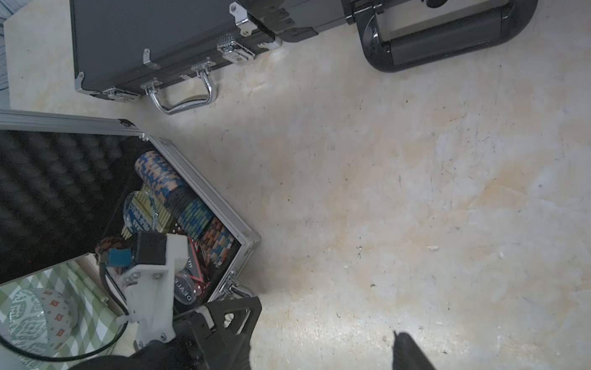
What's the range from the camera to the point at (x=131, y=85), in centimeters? About 40.4 centimeters.
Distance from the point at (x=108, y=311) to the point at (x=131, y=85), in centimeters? About 32.6 centimeters.
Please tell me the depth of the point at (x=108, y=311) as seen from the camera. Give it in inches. About 19.0 inches.
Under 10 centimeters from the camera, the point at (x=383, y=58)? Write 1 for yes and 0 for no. 0
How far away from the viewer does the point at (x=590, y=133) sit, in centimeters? About 19.4 centimeters.
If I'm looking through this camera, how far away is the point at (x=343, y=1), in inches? About 9.2 inches.
